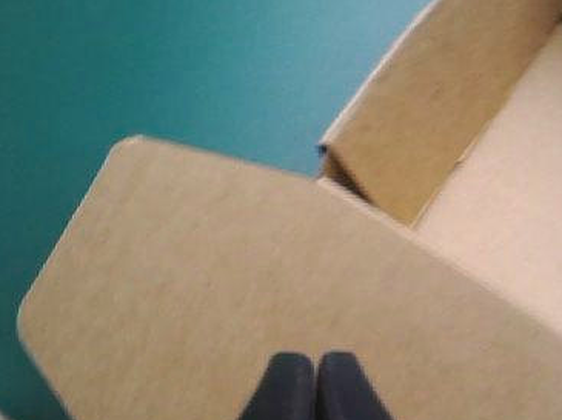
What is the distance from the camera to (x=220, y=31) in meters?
0.491

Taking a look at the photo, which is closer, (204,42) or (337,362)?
(337,362)

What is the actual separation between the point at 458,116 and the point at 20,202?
0.264 m

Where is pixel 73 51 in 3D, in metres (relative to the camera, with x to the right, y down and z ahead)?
(-0.135, -0.103, 0.500)

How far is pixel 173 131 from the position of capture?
0.471m

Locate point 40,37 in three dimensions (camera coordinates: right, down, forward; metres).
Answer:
(-0.157, -0.113, 0.507)

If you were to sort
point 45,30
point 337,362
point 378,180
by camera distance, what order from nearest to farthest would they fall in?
point 337,362 → point 378,180 → point 45,30

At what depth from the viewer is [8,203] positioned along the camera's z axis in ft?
1.540

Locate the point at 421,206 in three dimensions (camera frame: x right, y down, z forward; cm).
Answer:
(8.0, -0.2, 43.1)

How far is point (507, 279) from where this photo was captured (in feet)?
1.361

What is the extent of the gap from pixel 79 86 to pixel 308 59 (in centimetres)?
14.7

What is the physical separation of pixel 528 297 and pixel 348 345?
0.170 metres

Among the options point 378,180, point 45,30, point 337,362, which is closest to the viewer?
point 337,362

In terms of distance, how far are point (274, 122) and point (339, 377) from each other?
366mm

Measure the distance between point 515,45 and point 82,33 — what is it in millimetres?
275

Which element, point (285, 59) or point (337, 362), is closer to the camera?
point (337, 362)

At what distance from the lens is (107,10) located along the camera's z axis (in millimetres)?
508

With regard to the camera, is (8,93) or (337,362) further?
(8,93)

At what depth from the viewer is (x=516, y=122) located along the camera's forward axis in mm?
445

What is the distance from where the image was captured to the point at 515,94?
1.477 ft

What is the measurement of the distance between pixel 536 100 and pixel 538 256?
9.6 centimetres

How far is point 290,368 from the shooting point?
0.111 m

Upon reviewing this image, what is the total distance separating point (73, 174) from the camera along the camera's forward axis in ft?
1.542
